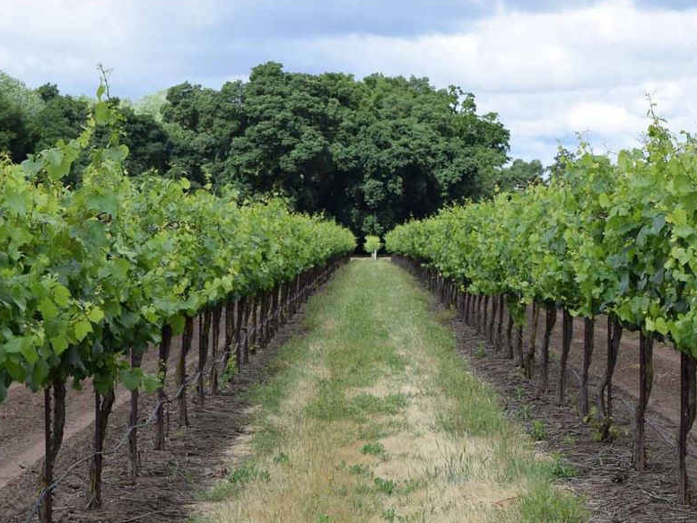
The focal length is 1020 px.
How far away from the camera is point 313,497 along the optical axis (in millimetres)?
8679

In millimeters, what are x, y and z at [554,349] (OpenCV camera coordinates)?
(4158, 1771, 20477)

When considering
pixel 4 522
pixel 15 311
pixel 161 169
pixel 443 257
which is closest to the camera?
pixel 15 311

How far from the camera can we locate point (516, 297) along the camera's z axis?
15316mm

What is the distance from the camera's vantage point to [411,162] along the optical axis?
199 ft

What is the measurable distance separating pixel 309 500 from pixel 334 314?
1801 cm

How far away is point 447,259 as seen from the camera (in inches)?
952

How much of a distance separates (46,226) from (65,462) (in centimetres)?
466

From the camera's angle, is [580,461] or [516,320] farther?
[516,320]

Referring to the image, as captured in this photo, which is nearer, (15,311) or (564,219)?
(15,311)

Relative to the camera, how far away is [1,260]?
5447 millimetres

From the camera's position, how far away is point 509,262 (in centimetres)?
1456

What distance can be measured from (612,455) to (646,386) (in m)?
1.25

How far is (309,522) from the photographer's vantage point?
8.02 meters

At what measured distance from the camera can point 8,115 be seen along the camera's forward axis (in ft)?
137

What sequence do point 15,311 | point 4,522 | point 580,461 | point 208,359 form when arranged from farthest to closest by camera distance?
point 208,359 → point 580,461 → point 4,522 → point 15,311

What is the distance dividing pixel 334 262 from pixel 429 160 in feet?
53.0

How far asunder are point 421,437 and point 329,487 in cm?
234

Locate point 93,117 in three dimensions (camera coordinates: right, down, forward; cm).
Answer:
(-170, -96, 684)

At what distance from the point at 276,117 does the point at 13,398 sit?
4330 cm

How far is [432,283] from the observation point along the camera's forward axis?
35445 millimetres

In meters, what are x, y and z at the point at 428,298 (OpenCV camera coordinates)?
(2.65, 1.22, 33.73)

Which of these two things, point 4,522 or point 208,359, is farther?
point 208,359
